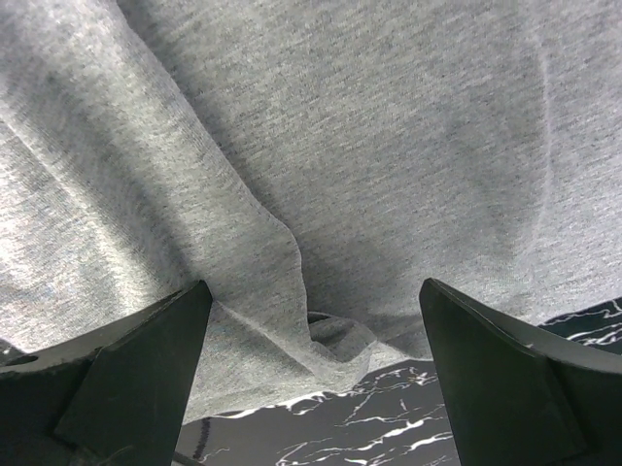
**Question:** What's the distance from my viewpoint to the point at x=50, y=138? (in cm) Use a full sentence.
**Answer:** In this image, the depth of the point at x=50, y=138 is roughly 10.0 cm.

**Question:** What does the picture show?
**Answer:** A wrinkled grey cloth lies on a dark surface with white marble-like veins, with two black gripper fingers at the bottom edge.

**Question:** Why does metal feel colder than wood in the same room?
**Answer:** Metal conducts heat away from your skin faster than wood does.

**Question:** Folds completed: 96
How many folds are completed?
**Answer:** 96 folds

**Question:** Are the camera and the shirt near x=321, y=321 more than 32 cm apart? Answer yes or no.
**Answer:** no

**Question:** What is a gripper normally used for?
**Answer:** It is used to grasp and hold objects.

**Question:** Does the camera see the point at x=16, y=348 from a shorter distance than the point at x=162, y=214? Answer yes or no.
**Answer:** no

